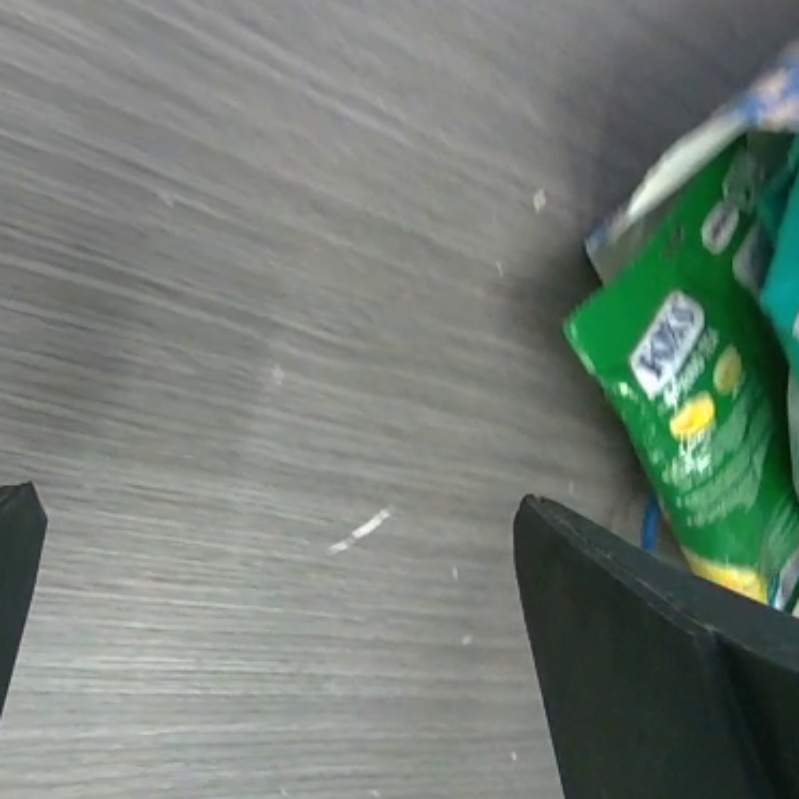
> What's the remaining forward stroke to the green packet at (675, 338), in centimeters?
The green packet at (675, 338): 10.9 cm.
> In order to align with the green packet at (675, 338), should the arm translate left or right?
The green packet at (675, 338)? right.
